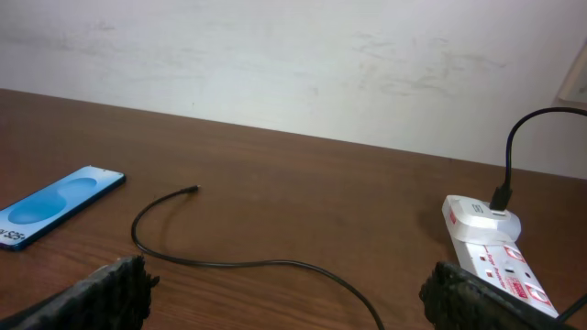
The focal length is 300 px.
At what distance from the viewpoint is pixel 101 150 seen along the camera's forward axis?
0.510m

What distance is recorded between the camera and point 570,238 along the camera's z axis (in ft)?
1.319

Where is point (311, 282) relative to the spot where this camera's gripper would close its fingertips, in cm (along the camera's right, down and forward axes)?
(2.1, 8.6, 20.9)

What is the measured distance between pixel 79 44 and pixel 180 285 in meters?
0.641

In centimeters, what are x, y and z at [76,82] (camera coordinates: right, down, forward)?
(-50.8, -19.3, 69.8)

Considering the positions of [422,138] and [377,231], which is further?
[422,138]

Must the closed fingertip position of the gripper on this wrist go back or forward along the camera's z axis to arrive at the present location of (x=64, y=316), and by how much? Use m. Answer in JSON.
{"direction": "back", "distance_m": 0.033}

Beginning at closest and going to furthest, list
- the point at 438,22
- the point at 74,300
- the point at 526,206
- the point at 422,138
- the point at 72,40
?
the point at 74,300
the point at 526,206
the point at 438,22
the point at 422,138
the point at 72,40

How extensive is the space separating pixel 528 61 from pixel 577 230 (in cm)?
28.0

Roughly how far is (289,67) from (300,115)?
100 mm

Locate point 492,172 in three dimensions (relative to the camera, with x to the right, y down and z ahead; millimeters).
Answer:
(378, 16, 555)

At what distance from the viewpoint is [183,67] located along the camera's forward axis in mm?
627

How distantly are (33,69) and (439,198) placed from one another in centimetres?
92.7

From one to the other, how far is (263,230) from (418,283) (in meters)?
0.182

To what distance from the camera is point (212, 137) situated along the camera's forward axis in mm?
591

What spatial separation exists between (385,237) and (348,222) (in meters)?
0.051

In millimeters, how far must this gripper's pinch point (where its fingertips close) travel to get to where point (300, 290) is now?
219

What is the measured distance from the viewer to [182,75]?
2.089 ft

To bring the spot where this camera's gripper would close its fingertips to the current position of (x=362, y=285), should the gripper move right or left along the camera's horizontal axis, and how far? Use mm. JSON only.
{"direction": "right", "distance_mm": 74}

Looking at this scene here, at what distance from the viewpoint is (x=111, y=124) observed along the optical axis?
0.611 metres

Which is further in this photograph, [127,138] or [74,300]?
[127,138]

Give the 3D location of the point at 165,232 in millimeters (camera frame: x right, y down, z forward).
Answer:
(-148, 80, 350)

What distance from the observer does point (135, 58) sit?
0.640 meters

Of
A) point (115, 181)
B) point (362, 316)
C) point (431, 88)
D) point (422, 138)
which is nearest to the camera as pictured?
point (362, 316)

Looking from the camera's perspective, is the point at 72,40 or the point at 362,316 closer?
the point at 362,316

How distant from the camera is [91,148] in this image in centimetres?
51.4

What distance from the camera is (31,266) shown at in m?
0.294
